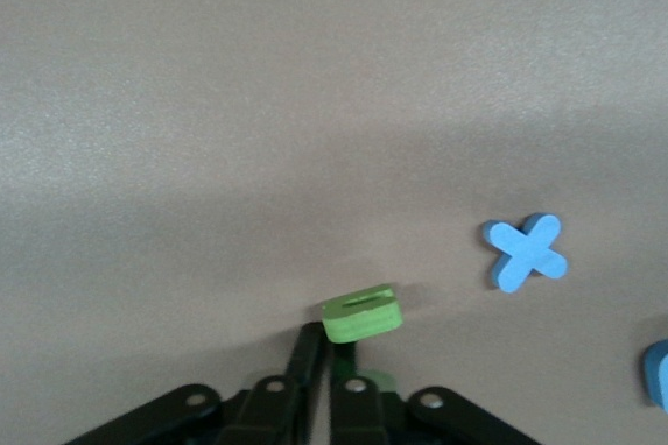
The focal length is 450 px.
the small green letter width estimate: 0.024 metres.
the small green letter distance to camera: 0.135 metres.
